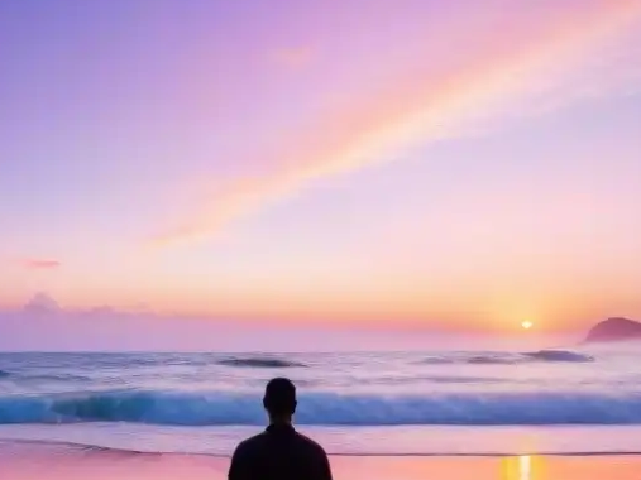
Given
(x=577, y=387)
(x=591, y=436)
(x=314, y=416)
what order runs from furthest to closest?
(x=577, y=387)
(x=314, y=416)
(x=591, y=436)

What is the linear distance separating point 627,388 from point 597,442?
31.0 feet

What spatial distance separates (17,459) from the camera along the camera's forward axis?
10.6 m

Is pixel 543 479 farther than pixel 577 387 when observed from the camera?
No

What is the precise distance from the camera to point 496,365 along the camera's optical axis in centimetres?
3980

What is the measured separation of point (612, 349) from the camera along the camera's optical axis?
68.4m

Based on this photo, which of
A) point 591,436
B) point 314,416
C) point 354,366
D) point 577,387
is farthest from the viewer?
point 354,366

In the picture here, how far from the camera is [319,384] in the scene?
26.2m

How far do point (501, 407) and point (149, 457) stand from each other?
1058cm

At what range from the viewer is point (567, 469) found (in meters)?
10.5

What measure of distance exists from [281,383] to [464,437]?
9.44 meters

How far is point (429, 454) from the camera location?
11792 mm

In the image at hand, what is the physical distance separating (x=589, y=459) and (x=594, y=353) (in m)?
48.4

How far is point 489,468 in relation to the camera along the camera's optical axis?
10.5 meters

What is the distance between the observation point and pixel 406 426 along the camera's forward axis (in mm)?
16556

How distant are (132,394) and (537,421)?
37.1ft

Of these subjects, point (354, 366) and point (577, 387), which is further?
point (354, 366)

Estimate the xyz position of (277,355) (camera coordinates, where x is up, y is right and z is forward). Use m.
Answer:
(-8.74, -3.33, 53.94)

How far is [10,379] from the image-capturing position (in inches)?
1196

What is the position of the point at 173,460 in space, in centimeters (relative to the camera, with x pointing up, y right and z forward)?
(-335, -223, 1075)

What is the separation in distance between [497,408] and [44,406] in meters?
12.2

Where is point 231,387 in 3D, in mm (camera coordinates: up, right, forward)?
(-4960, -2997, 23940)
